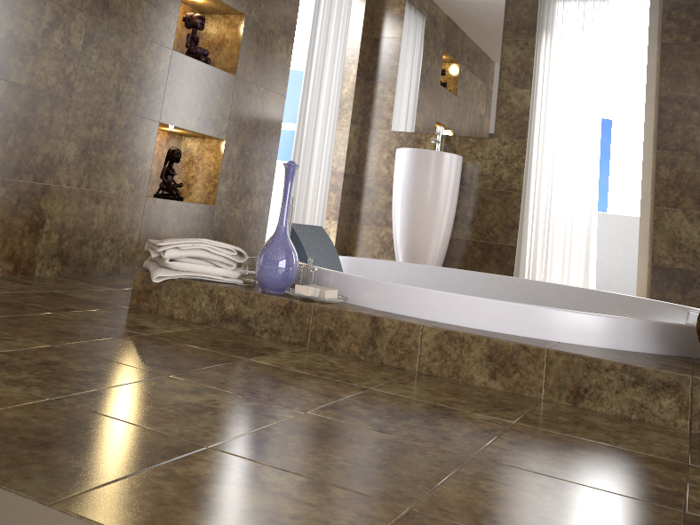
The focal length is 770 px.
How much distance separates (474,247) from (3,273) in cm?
328

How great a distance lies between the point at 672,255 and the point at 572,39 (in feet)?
4.97

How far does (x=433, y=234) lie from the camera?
518 centimetres

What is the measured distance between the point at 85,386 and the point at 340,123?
168 inches

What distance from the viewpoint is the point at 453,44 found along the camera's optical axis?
5.47 m

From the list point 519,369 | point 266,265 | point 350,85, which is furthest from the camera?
point 350,85

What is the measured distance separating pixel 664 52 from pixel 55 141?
3847 mm

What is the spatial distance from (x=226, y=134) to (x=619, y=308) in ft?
7.00

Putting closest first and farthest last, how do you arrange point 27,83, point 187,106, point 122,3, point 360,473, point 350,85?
point 360,473 < point 27,83 < point 122,3 < point 187,106 < point 350,85

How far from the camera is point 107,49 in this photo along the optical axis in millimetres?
3197

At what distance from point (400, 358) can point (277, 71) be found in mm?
2727

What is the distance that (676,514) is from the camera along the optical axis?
133cm

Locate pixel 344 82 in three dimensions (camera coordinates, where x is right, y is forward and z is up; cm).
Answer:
(-4, 561, 131)

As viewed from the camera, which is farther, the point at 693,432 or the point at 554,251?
the point at 554,251

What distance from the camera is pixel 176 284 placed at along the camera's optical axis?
255 cm

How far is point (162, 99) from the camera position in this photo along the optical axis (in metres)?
3.60

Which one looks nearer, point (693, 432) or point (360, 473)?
point (360, 473)

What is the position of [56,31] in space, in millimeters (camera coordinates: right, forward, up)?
(-1176, 2923, 894)

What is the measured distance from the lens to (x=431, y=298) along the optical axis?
92.3 inches

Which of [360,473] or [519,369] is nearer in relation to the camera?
[360,473]

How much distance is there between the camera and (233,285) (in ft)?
8.35

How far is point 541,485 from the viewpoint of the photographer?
4.51 feet

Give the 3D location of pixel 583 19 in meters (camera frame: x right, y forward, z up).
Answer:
(1.62, 5.11, 1.64)
